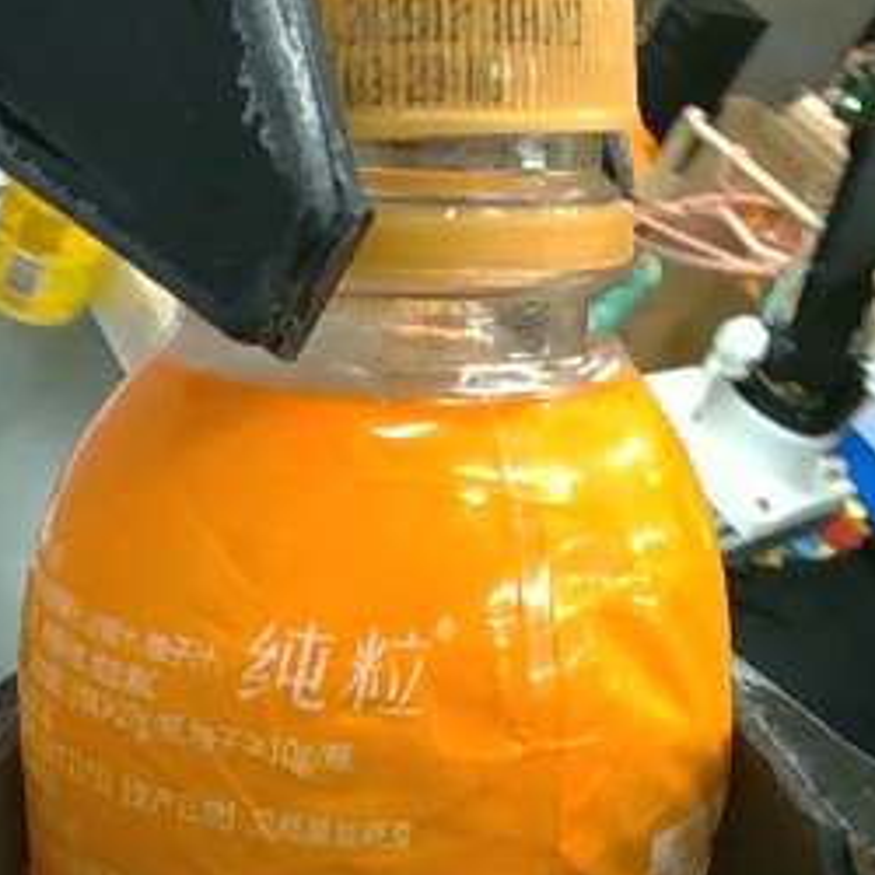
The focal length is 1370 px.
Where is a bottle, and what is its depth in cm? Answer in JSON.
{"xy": [372, 642], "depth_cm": 9.3}
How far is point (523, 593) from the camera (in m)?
0.096
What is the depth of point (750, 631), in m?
0.947
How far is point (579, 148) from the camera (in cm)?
10.3
